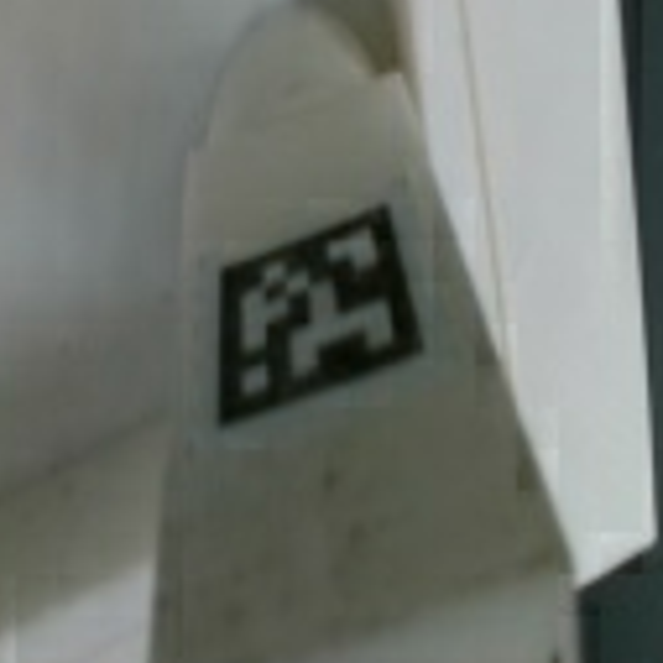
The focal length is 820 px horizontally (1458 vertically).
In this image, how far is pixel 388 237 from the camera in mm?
94

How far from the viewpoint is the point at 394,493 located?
0.071 m

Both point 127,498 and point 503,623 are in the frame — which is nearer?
point 503,623

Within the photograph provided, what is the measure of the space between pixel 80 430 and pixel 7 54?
0.043m

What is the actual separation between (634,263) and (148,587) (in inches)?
3.27

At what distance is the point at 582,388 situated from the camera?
0.451 ft

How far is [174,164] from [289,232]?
53 mm

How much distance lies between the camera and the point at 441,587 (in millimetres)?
64

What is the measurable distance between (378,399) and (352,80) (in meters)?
0.054

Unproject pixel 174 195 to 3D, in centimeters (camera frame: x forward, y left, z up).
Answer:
(14.8, 2.8, 1.4)

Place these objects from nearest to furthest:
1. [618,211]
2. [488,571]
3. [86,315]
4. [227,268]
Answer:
1. [488,571]
2. [227,268]
3. [618,211]
4. [86,315]

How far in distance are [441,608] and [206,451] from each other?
26 millimetres

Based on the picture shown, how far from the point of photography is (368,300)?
0.288ft

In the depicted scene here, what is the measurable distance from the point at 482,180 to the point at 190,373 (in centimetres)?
5.6

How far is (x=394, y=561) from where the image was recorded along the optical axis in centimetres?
6.7

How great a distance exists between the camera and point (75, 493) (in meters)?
0.150

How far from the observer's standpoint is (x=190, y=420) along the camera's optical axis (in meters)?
0.083

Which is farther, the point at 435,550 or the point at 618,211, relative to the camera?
the point at 618,211

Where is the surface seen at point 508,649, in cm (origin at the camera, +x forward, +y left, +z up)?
(6.5, -1.3, -1.4)

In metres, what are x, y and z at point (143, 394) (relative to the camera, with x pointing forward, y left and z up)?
(0.156, 0.036, -0.007)

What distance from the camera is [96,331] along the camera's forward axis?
0.152 m

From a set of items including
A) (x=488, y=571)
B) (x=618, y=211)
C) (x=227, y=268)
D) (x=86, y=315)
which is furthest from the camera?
(x=86, y=315)

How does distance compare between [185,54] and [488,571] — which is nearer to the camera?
[488,571]
